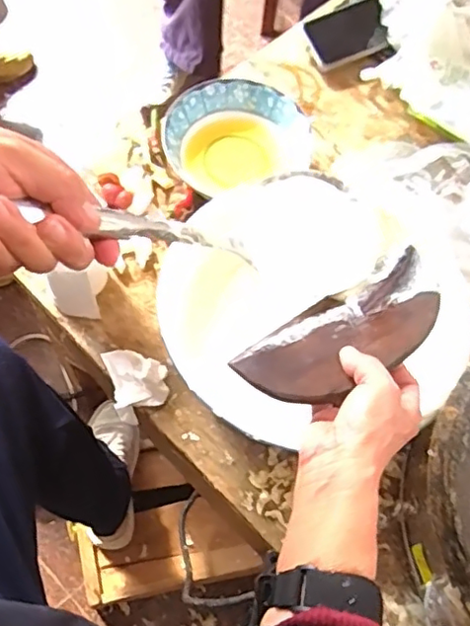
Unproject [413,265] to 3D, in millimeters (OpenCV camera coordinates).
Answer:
(137, -33, 491)

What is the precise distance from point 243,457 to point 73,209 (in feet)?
1.20

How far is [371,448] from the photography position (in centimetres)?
36.8

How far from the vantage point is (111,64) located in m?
1.66

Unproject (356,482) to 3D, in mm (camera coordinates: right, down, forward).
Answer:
(73, 102, 355)

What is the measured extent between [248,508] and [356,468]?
0.831 feet

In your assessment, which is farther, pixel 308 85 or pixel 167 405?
pixel 308 85

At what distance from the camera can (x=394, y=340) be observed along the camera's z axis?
45.3 cm

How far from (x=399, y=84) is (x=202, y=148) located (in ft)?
0.88

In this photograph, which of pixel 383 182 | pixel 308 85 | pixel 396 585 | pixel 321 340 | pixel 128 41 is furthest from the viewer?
pixel 128 41

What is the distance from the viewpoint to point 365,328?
1.504ft

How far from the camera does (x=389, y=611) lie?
0.55 m

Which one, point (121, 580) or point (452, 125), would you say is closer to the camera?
point (452, 125)

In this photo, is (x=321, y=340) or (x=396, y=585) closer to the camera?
(x=321, y=340)

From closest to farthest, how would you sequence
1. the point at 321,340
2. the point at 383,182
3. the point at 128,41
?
the point at 321,340
the point at 383,182
the point at 128,41

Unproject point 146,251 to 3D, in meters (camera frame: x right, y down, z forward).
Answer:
(-0.102, -0.066, 0.714)

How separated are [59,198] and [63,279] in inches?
21.62

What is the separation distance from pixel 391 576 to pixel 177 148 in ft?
1.75

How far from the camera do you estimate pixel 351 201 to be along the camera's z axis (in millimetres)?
518

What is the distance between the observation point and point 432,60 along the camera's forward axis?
2.724 ft

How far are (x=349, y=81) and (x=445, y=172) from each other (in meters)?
0.19

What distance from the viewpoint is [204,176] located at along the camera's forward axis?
0.79 meters

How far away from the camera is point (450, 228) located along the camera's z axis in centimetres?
68.7
